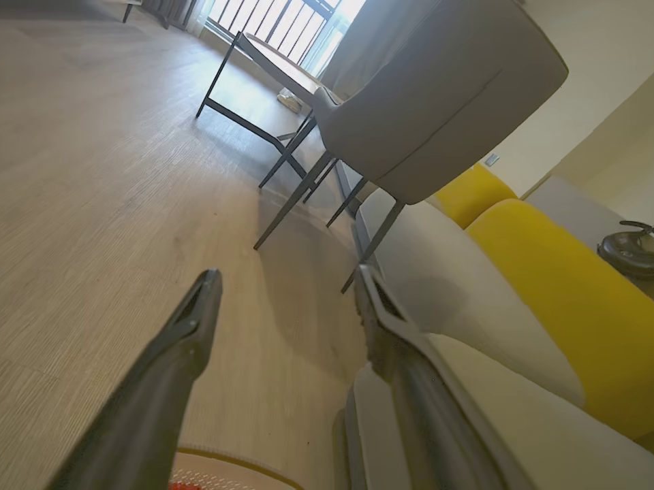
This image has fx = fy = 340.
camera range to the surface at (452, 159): 101 cm
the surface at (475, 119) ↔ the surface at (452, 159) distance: 13 cm
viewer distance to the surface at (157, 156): 118 cm
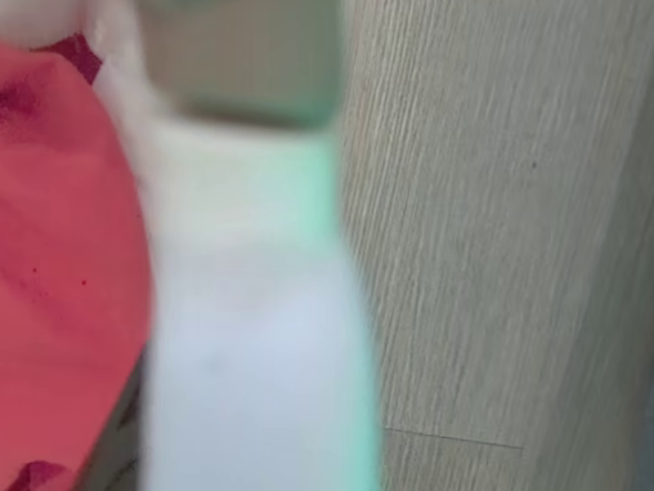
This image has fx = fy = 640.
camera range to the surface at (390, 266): 27 cm
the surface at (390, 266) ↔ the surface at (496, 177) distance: 5 cm
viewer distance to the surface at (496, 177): 27 cm
